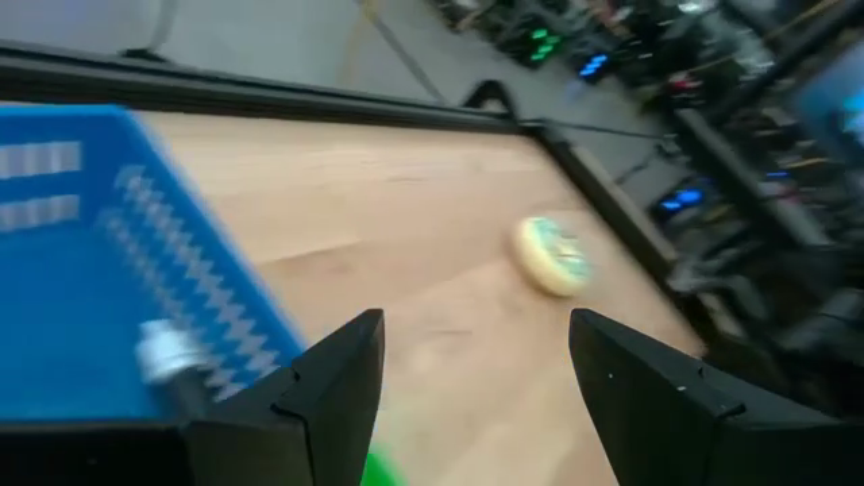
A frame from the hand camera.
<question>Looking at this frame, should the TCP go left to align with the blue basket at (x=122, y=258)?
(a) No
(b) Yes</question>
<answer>(b) Yes</answer>
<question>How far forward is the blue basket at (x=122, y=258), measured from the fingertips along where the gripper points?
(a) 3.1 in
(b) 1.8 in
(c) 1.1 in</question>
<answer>(a) 3.1 in</answer>
